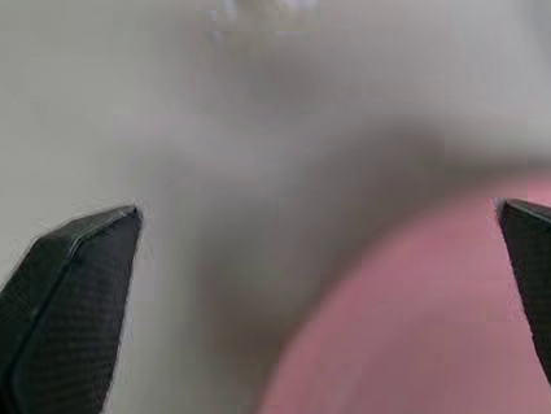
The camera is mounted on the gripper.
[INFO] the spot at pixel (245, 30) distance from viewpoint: 6.6 in
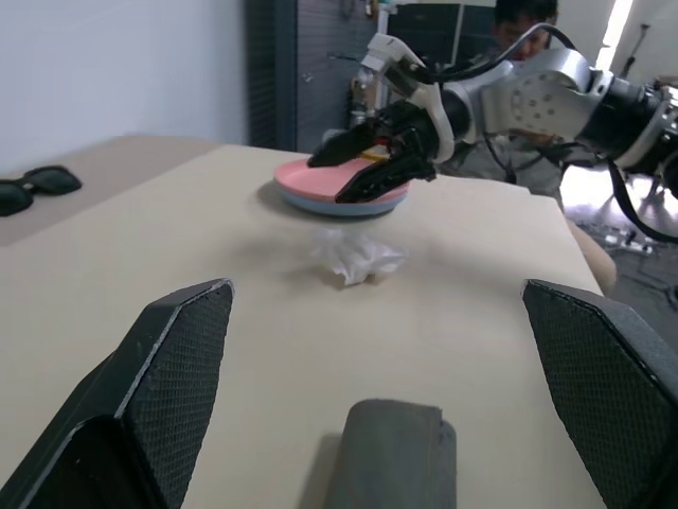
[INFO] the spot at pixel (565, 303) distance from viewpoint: 3.4 in
